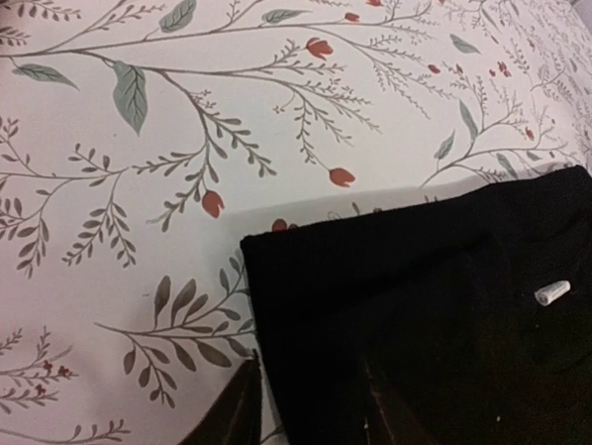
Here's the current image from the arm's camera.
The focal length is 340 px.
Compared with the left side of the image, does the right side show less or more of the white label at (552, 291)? more
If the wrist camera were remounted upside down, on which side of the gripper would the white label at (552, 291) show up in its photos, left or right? left
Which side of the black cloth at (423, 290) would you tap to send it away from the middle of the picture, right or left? left
